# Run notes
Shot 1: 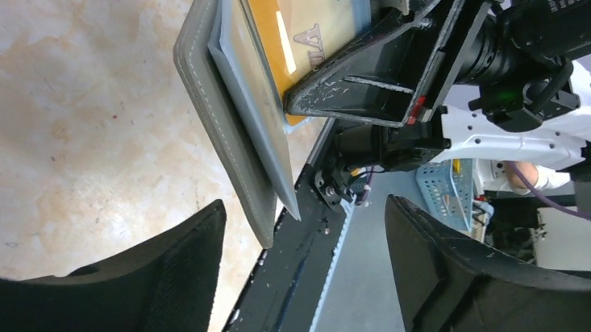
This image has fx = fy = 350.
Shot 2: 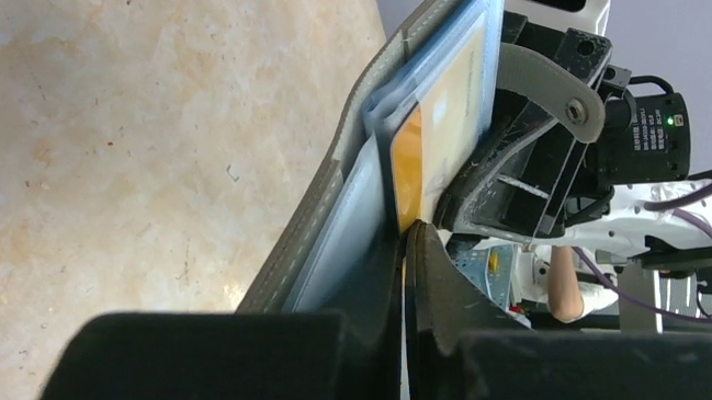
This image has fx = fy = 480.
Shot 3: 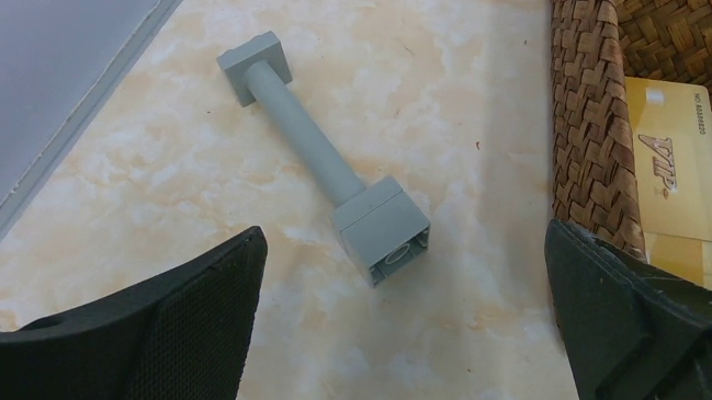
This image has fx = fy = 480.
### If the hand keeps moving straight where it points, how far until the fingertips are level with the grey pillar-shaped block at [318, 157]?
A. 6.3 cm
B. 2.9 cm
A

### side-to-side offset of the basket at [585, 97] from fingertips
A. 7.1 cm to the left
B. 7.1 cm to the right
B

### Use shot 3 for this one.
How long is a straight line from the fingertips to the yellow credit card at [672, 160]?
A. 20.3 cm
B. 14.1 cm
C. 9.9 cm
B

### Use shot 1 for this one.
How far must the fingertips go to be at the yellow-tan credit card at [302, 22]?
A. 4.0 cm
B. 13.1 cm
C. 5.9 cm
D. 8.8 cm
D

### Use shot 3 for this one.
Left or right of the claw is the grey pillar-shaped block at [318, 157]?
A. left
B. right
A

